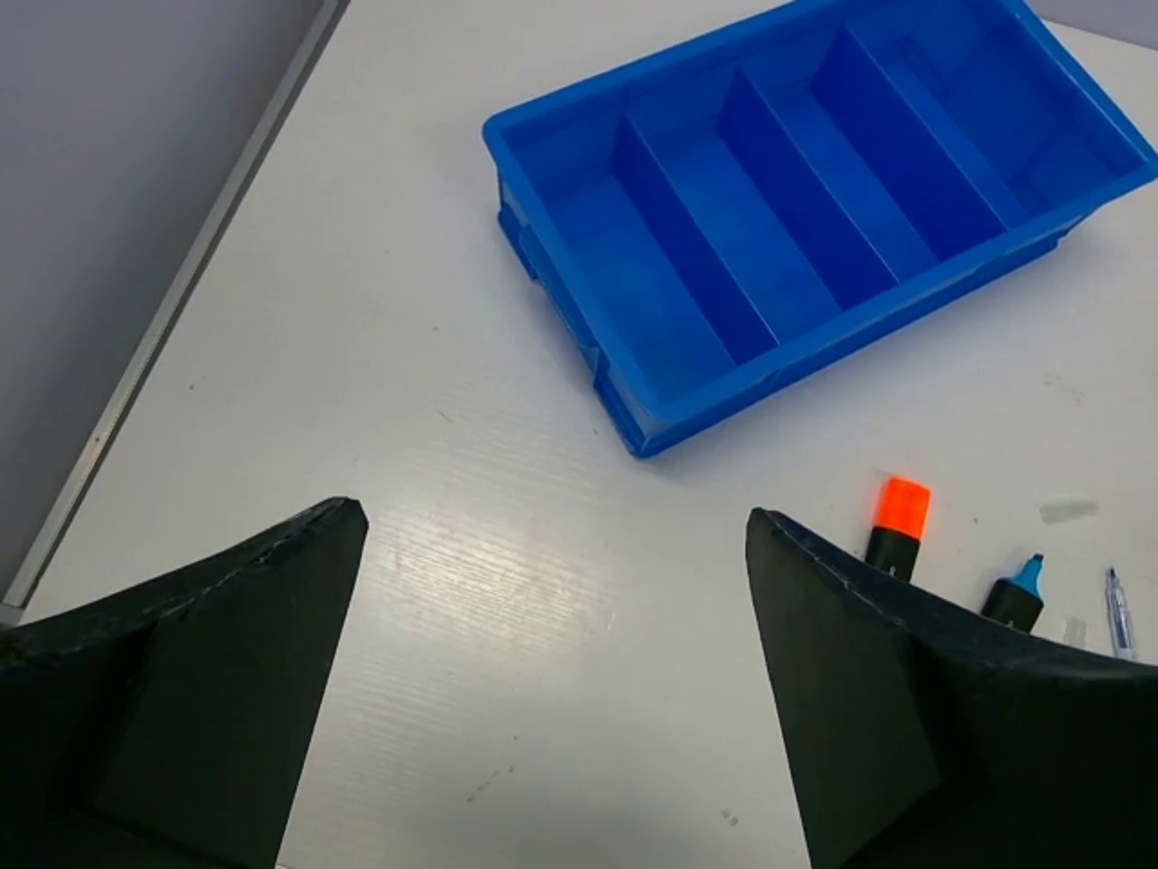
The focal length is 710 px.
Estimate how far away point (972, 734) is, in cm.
6.3
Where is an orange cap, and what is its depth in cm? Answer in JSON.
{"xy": [901, 507], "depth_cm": 40.5}
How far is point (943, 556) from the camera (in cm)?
41.2
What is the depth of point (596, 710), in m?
0.377
